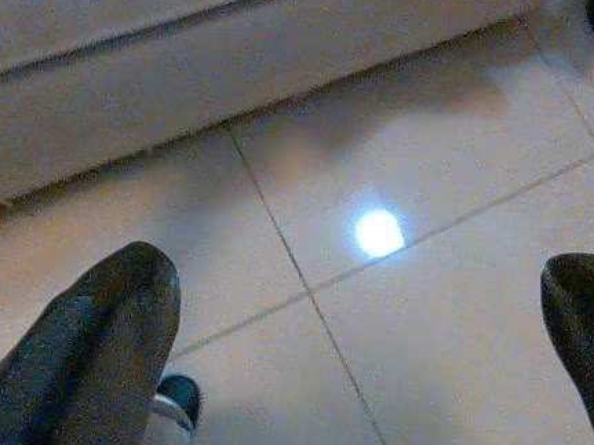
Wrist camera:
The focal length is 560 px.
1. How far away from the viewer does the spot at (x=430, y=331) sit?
73.1 cm
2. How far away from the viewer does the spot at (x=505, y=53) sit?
86.7 cm
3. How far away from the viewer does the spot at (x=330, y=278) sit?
72.8 cm
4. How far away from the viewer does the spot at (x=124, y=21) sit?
48.5 cm
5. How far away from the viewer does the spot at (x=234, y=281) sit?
70.8 cm
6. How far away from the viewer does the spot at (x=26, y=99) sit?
52.6 cm
